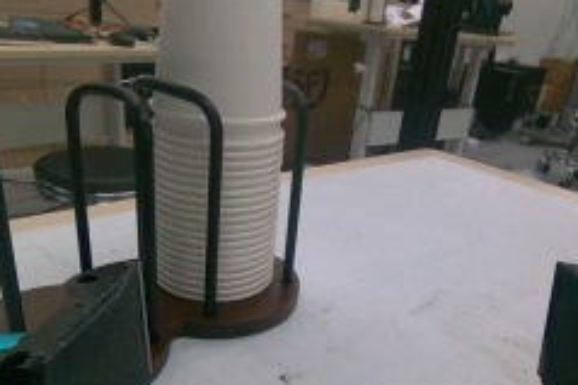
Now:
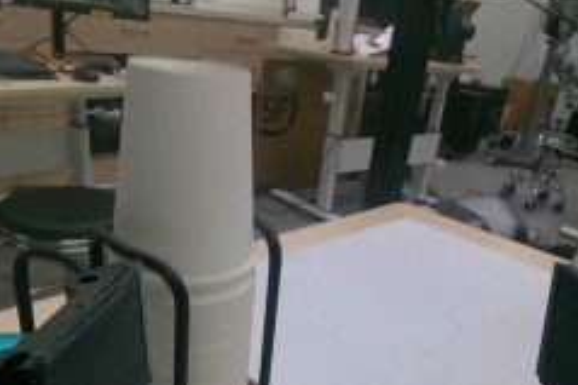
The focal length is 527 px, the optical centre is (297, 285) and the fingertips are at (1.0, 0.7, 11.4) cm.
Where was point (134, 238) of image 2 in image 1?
[173, 75]
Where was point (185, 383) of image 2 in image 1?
[216, 229]
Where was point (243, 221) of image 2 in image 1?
[272, 71]
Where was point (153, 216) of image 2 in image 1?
[192, 57]
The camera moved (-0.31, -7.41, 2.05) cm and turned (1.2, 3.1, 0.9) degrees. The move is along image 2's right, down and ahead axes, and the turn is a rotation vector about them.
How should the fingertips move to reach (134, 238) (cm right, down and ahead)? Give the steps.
Same point in image 1: (173, 75)
Lens distortion: small
With the camera's turn undone = (173, 75) rotated by (-1.2, -3.1, -0.9) degrees = (140, 87)
Parallax in y = 87 - 238 = -151 px
Pixels from centre = 87 - 285 = -198 px
Depth = (focal length × move down - pixels from centre × move ahead) / parallax = (527 × (-7.41) - (-198) × 2.05) / (-151) = (-3905.07 - (-405.9)) / (-151) = -3499.17 / (-151) = 23.2 cm
Right of the camera = (x - centre x) × depth / focal length = (134 - 297) × 23.2 / 527 = -7.2 cm
Down from the camera = (y - centre y) × depth / focal length = (238 - 285) × 23.2 / 527 = -2.1 cm
From the fingertips = (right, down, depth) - fingertips = (-7.2, -2.1, 23.2) - (1.0, 0.7, 11.4) = (-8.2, -2.8, 11.8) cm
Between the fingers? no
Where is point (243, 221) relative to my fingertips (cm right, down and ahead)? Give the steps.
Same point in image 1: (272, 71)
Lens distortion: small
With the camera's turn undone = (272, 71) rotated by (-1.2, -3.1, -0.9) degrees = (240, 84)
Parallax in y = 84 - 221 = -137 px
Pixels from centre = 84 - 285 = -201 px
Depth = (focal length × move down - pixels from centre × move ahead) / parallax = (527 × (-7.41) - (-201) × 2.05) / (-137) = (-3905.07 - (-412.05)) / (-137) = -3493.02 / (-137) = 25.5 cm
Right of the camera = (x - centre x) × depth / focal length = (243 - 297) × 25.5 / 527 = -2.6 cm
Down from the camera = (y - centre y) × depth / focal length = (221 - 285) × 25.5 / 527 = -3.1 cm
From the fingertips = (right, down, depth) - fingertips = (-2.6, -3.1, 25.5) - (1.0, 0.7, 11.4) = (-3.6, -3.8, 14.1) cm
Between the fingers? no
